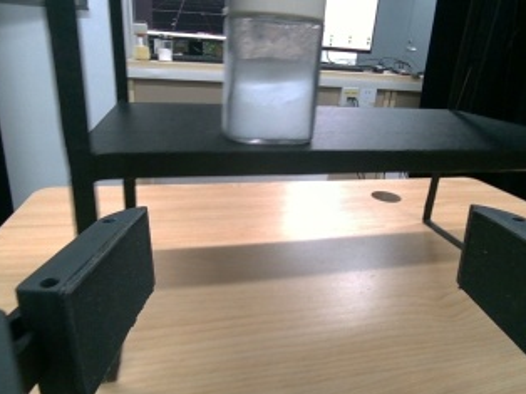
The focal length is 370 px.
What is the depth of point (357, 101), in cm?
174.5
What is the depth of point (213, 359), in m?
0.274
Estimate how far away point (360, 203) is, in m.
0.606
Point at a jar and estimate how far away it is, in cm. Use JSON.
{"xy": [272, 71], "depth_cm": 22.1}
